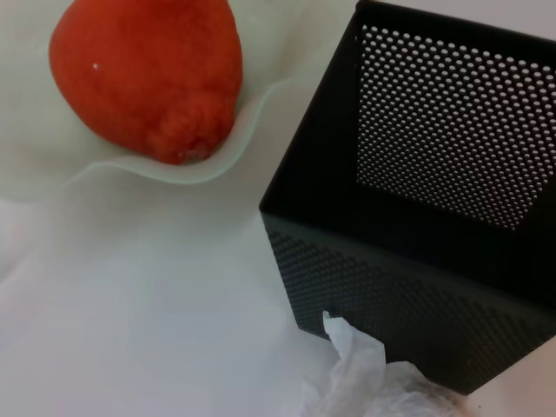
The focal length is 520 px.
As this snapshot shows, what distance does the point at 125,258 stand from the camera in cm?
24.0

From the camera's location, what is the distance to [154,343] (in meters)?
0.221

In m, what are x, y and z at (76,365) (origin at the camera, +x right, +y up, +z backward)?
(-0.086, -0.064, -0.221)

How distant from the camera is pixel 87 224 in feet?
0.821

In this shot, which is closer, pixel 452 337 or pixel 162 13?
pixel 452 337

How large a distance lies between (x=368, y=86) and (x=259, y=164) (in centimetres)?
9.1

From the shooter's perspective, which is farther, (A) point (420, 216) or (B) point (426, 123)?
(A) point (420, 216)

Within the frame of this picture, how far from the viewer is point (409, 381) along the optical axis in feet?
0.638

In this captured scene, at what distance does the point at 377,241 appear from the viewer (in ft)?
0.741

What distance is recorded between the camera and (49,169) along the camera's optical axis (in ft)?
0.870

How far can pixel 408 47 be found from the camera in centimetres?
15.4

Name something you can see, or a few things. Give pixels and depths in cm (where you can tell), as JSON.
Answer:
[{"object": "fruit plate", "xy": [187, 174], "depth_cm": 19.9}, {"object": "black mesh pen holder", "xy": [417, 287]}, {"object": "white paper ball", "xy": [360, 382], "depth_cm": 18.8}, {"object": "orange", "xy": [148, 73], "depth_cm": 22.3}]

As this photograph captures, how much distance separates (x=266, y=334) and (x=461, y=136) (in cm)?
10.9

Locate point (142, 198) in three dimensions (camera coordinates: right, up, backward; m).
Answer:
(-0.068, 0.006, -0.254)

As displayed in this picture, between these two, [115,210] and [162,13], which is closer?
[162,13]

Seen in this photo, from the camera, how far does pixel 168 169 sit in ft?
0.680

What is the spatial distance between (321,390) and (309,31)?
175 mm

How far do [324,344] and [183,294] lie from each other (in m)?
0.065
